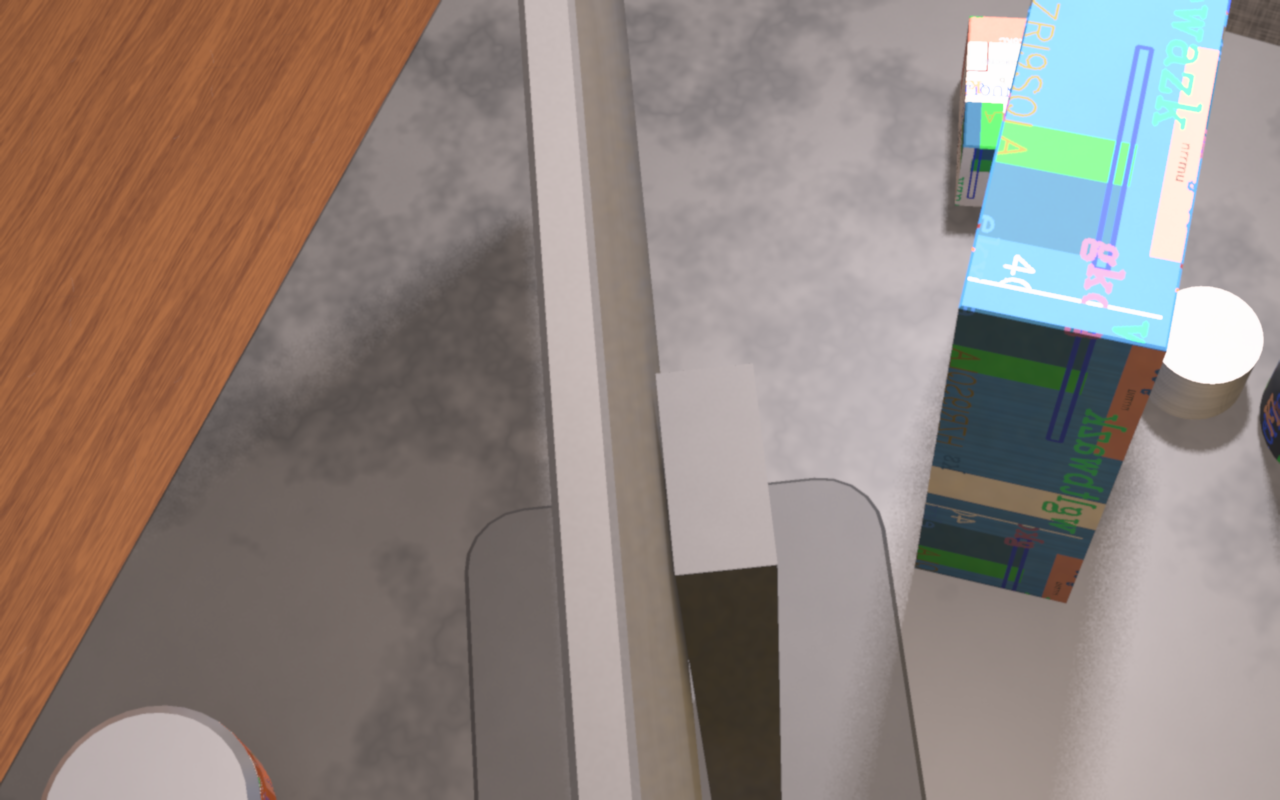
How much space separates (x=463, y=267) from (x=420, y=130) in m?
0.077

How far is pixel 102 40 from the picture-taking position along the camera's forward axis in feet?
5.923

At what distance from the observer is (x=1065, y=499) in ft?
2.108

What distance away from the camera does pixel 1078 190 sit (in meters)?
0.558

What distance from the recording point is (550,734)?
0.712 metres

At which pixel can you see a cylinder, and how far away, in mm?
[1207,354], 735 mm

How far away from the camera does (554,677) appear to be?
0.722 m

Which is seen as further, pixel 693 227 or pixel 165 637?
pixel 693 227

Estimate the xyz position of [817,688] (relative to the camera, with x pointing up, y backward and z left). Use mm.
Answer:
(-111, -712, -68)

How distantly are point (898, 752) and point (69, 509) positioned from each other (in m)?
1.066

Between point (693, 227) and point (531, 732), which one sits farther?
point (693, 227)

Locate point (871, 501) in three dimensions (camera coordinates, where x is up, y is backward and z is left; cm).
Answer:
(-4.1, -74.5, -9.3)

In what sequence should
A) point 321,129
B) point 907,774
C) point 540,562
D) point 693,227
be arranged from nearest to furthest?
point 907,774 → point 540,562 → point 693,227 → point 321,129

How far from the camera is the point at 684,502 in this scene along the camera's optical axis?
0.457m

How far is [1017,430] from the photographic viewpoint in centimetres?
60.5

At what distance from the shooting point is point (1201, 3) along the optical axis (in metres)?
0.584

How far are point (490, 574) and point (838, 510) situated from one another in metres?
0.142

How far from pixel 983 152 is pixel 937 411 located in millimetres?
110
